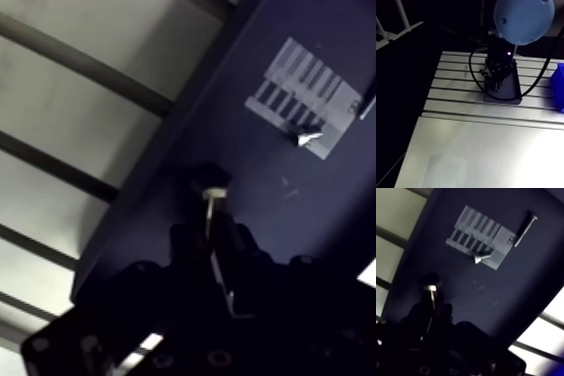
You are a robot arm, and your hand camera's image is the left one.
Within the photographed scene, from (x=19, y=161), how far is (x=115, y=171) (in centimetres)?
4.6

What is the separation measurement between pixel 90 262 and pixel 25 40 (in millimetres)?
104

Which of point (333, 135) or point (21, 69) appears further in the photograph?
point (333, 135)

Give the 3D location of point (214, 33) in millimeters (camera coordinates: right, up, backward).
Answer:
(12, 64, -150)

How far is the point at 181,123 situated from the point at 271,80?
0.046 meters

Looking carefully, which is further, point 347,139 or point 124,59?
point 347,139

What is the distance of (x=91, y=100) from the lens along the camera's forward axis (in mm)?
158

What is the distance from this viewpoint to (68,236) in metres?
0.191

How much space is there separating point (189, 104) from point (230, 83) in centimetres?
2.7

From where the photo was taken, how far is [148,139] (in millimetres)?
170

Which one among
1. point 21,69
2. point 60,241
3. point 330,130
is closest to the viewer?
point 21,69

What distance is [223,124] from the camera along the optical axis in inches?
6.43

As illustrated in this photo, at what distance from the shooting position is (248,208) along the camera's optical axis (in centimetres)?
18.7

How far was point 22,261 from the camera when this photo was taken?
0.644 ft

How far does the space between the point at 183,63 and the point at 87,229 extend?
0.095 m

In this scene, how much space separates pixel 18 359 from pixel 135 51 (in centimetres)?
20.8

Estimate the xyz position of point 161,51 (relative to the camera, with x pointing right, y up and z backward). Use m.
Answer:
(-0.010, 0.056, -0.151)

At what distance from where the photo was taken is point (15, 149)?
167mm

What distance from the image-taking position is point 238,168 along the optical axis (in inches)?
6.90

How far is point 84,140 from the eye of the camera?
0.547ft

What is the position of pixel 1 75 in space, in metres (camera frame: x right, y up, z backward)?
(-0.079, 0.049, -0.147)

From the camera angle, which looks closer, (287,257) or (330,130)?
(330,130)

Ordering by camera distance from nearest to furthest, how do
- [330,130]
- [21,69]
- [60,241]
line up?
[21,69], [330,130], [60,241]
